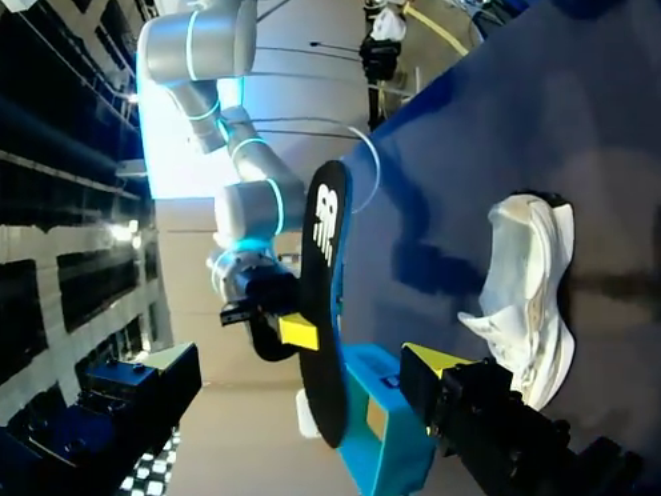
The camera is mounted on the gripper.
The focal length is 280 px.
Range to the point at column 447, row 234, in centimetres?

52.1 centimetres

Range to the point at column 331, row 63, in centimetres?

211.0 centimetres

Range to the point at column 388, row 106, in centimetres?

215.2 centimetres

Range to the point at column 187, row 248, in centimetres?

209.0 centimetres

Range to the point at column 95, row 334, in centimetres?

426.9 centimetres

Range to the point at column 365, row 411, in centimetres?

81.9 centimetres

